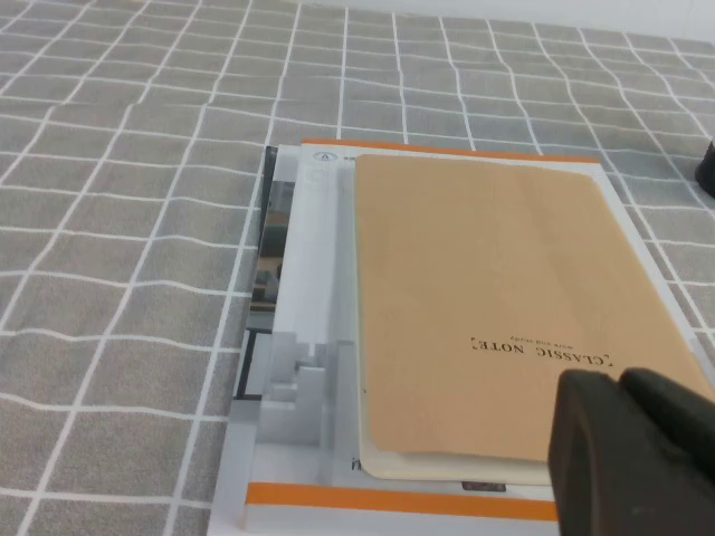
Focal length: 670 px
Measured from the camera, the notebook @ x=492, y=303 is 29.8 cm away.
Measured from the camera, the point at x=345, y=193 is 37.9 cm away.
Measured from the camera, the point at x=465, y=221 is 34.8 cm away.
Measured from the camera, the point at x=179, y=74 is 52.8 cm away.
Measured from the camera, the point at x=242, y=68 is 54.7 cm away.
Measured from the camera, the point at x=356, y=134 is 47.4 cm away.
